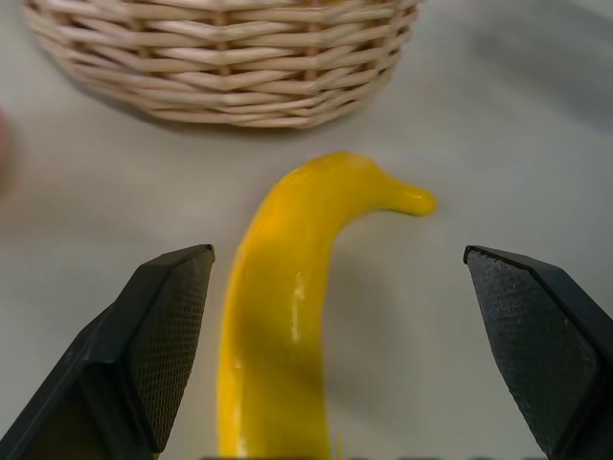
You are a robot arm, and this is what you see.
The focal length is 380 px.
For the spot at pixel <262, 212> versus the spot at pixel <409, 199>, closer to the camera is the spot at pixel <262, 212>.
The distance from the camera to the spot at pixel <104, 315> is 6.5 centimetres.
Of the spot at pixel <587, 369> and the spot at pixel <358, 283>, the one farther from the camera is the spot at pixel <358, 283>.
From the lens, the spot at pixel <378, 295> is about 14.2 centimetres away.
